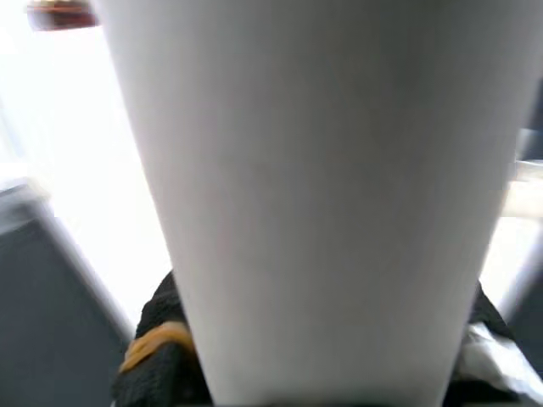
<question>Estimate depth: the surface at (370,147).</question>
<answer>4.3 centimetres</answer>
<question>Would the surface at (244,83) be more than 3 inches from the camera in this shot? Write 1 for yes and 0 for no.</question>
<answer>0</answer>
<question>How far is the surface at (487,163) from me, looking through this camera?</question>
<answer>4.6 centimetres</answer>
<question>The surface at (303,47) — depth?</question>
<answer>3.8 centimetres</answer>
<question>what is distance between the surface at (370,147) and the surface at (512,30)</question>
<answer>2.1 centimetres</answer>
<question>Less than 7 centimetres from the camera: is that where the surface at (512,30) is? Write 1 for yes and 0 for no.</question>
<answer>1</answer>
